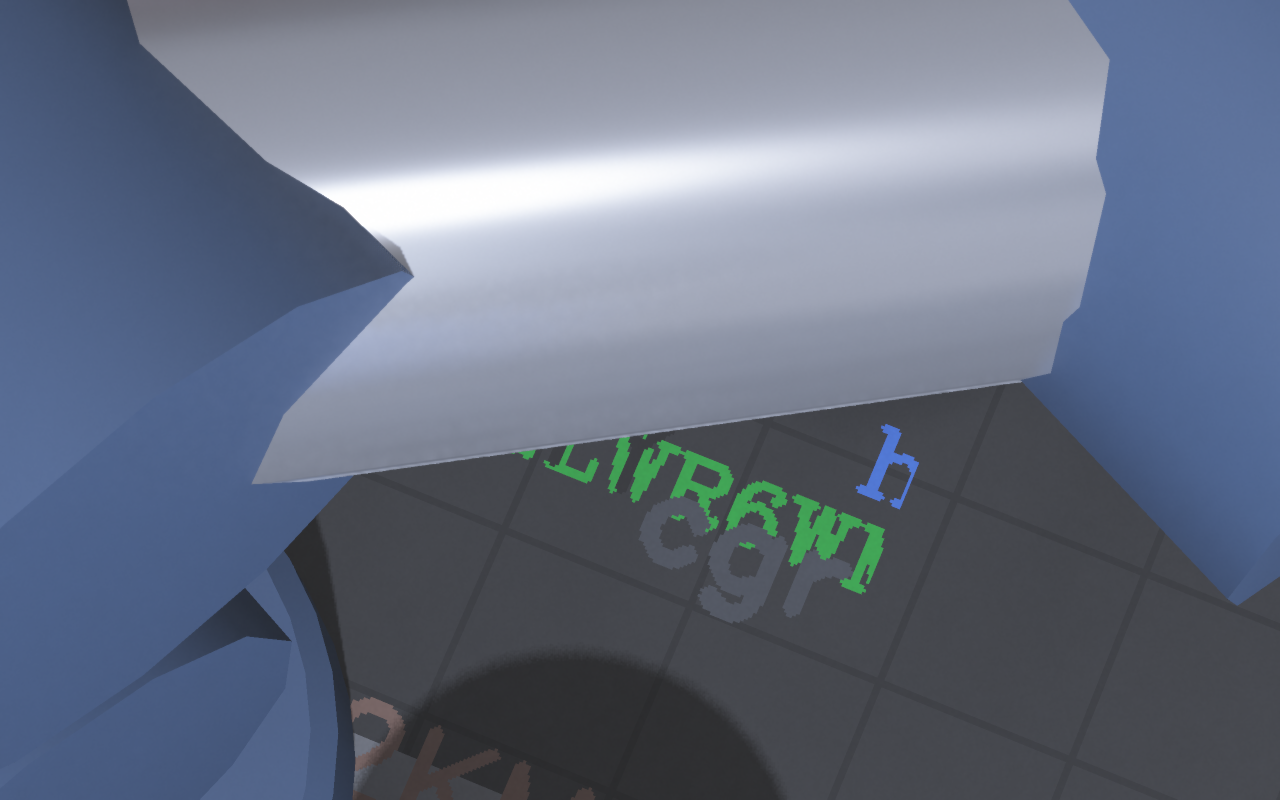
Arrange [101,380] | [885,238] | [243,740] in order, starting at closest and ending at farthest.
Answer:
[101,380], [885,238], [243,740]

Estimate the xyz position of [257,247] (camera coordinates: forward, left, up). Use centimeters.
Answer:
(41.4, 4.0, 1.6)

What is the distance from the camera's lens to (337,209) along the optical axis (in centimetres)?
42.9

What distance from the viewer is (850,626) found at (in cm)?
67.2

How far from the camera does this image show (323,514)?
2.230 ft

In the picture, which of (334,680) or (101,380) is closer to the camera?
(101,380)

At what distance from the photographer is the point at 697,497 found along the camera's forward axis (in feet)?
2.225

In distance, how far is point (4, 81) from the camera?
16.33 inches

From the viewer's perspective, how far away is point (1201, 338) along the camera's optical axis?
45.0 cm

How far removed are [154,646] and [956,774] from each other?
0.223 metres

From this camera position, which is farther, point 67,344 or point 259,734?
point 259,734

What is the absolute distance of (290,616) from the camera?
0.640m

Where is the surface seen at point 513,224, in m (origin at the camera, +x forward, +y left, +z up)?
(0.435, 0.014, 0.019)

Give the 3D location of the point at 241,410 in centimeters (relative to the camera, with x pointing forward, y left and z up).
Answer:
(42.6, 4.3, -0.1)

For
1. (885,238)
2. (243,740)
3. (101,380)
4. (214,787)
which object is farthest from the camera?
(214,787)

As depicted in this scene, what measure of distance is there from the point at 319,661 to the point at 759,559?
0.081m

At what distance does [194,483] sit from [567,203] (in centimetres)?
5.1

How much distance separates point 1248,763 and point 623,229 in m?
0.261

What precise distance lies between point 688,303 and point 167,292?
0.065 meters

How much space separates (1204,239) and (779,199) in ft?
0.158

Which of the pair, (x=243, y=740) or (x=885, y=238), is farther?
(x=243, y=740)

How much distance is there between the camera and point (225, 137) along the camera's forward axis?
0.425 m

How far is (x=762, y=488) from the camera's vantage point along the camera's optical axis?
678mm
